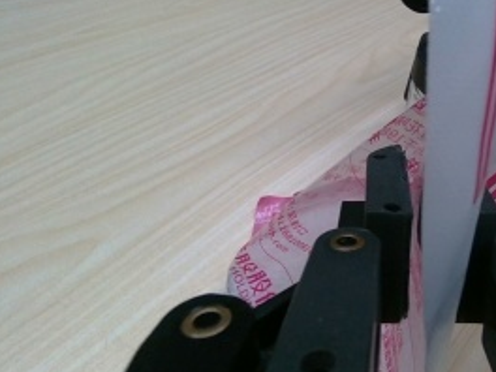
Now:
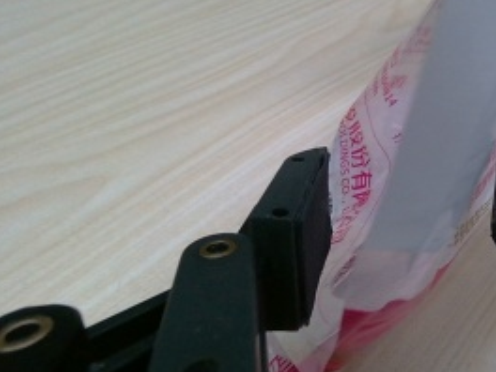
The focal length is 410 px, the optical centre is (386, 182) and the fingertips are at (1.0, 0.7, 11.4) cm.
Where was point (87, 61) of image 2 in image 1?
[83, 128]
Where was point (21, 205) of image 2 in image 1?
[19, 271]
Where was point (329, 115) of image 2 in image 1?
[305, 168]
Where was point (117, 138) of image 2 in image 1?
[108, 201]
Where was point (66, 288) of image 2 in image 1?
[57, 348]
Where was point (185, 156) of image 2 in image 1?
[169, 216]
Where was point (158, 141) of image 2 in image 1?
[146, 203]
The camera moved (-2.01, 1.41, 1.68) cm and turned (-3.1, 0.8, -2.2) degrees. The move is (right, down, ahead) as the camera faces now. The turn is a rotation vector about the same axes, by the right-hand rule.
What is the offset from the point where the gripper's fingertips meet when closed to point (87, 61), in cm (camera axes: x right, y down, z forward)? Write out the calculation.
Match in image 1: (83, 128)
Lens distortion: small
Corrected for the turn = (83, 128) rotated by (3.1, -0.8, 2.2) degrees = (74, 93)
Disparity in y = 93 − 61 = 32 px
Pixels from centre = 93 − 182 = -89 px
Depth = (focal length × move down − pixels from centre × move ahead) / disparity = (410 × 1.41 − (-89) × 1.68) / 32 = (578.1 − (-149.52)) / 32 = 727.62 / 32 = 22.7 cm
Right of the camera ≈ -16.8 cm
Down from the camera ≈ -6.9 cm
From the fingertips = (right, down, depth) − fingertips = (-16.8, -6.9, 22.7) − (1.0, 0.7, 11.4) = (-17.8, -7.6, 11.3) cm
If I closed now, would that point be between the fingertips? no
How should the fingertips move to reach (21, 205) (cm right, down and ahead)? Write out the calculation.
Match in image 1: (19, 271)
Lens distortion: small
Corrected for the turn = (19, 271) rotated by (3.1, -0.8, 2.2) degrees = (9, 235)
Disparity in y = 235 − 205 = 30 px
Pixels from centre = 235 − 182 = 53 px
Depth = (focal length × move down − pixels from centre × move ahead) / disparity = (410 × 1.41 − 53 × 1.68) / 30 = (578.1 − 89.04) / 30 = 489.06 / 30 = 16.3 cm
Right of the camera ≈ -14.7 cm
Down from the camera ≈ 0.9 cm
From the fingertips = (right, down, depth) − fingertips = (-14.7, 0.9, 16.3) − (1.0, 0.7, 11.4) = (-15.7, 0.2, 4.9) cm
If I closed now, would that point be between the fingertips? no
